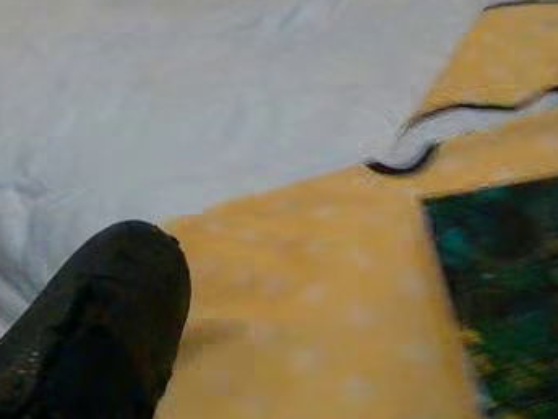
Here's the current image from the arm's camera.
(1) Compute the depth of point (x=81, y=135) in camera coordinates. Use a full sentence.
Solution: In camera coordinates, point (x=81, y=135) has a depth of 0.517 meters.
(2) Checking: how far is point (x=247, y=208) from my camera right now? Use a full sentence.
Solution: Point (x=247, y=208) appears at a camera distance of 0.327 meters.
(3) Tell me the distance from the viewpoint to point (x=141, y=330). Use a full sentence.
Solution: Along the camera's viewing axis, point (x=141, y=330) is 0.083 meters out.
